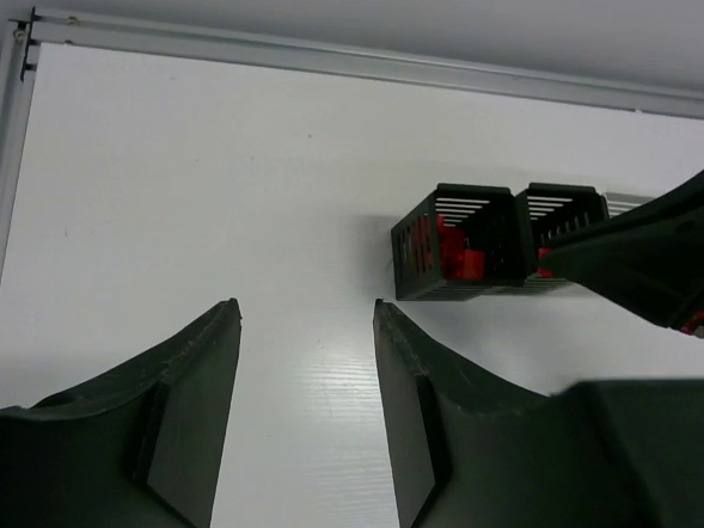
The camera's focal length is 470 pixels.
How far across, left or right, is the black bin seen at (482,210) from the jaws? Round it. Answer in a sentence.
Compared with the fingertips, the black bin seen at (482,210) sits off to the side by 0.15 meters right.
What's the along-axis gap between the gripper tips and the black bin seen at (482,210)? Round it. Answer in a sentence.
In the pointing direction, the distance still to close between the jaws and the black bin seen at (482,210) is 0.23 meters.
